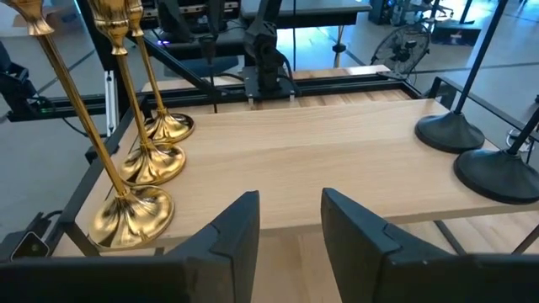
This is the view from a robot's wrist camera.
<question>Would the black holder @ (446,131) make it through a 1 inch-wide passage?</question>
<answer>nope</answer>
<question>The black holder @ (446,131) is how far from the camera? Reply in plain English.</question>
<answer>In this image, the depth of the black holder @ (446,131) is roughly 11.7 inches.</answer>
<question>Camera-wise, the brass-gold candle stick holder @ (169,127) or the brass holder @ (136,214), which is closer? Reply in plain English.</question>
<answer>For the brass-gold candle stick holder @ (169,127) versus the brass holder @ (136,214), closer to the camera is the brass holder.</answer>
